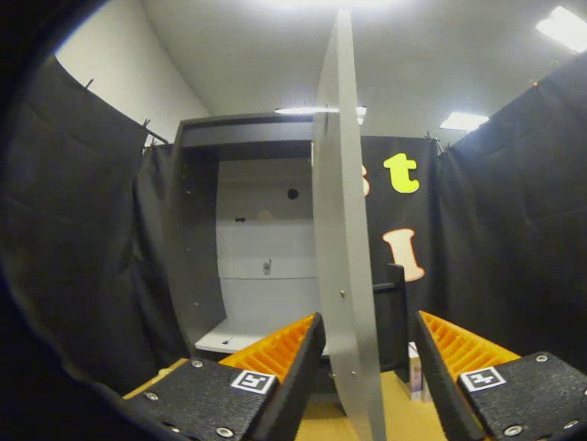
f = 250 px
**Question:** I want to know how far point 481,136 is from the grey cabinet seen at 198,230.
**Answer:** 129.9cm

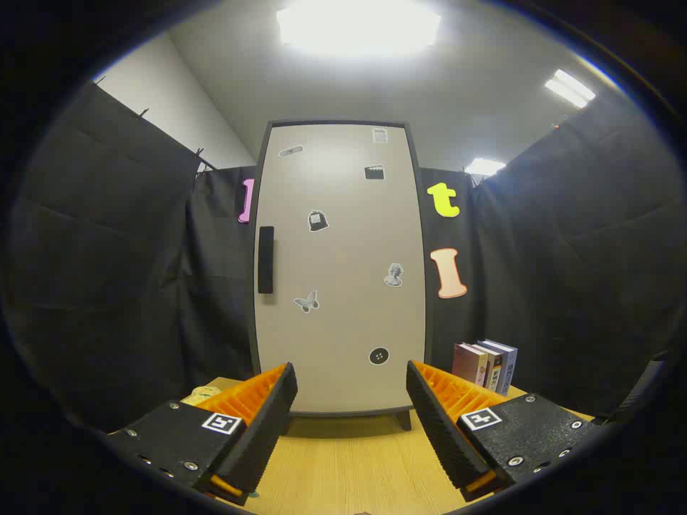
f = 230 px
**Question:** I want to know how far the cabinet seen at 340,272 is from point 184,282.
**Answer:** 113.2cm

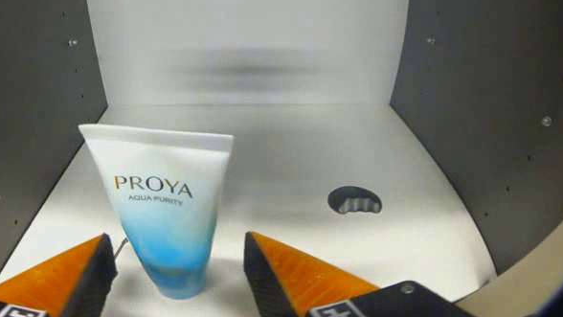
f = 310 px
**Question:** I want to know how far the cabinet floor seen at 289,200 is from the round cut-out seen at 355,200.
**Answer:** 5.3cm

